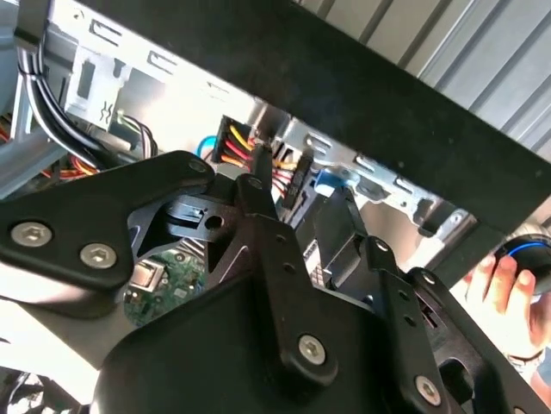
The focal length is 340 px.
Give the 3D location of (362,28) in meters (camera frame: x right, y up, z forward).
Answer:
(0.069, 0.141, 0.269)

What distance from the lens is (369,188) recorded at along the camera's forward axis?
0.17 m

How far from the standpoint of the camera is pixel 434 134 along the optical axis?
136mm

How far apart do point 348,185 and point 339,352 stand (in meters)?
0.10

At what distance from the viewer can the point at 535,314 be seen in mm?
377

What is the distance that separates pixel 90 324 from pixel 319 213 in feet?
0.38

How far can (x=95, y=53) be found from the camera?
0.751 ft

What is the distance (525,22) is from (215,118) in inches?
10.42

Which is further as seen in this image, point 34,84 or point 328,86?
point 34,84

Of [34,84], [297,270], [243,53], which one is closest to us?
[297,270]

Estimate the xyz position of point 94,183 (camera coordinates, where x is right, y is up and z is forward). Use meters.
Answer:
(-0.045, 0.005, 0.084)

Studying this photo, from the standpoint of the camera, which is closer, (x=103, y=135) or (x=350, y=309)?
(x=350, y=309)

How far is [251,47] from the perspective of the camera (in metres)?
0.12

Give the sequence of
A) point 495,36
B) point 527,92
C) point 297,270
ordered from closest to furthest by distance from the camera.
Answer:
point 297,270
point 495,36
point 527,92

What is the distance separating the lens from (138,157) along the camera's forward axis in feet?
1.07

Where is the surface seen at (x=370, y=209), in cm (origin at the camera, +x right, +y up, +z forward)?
(8.1, -0.3, 28.7)

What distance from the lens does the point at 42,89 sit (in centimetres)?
17.0

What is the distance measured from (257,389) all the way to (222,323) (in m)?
0.01

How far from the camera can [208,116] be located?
1.021 feet

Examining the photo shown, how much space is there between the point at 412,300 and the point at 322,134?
75 mm

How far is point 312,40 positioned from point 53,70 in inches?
10.19

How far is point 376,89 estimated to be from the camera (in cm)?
12.8
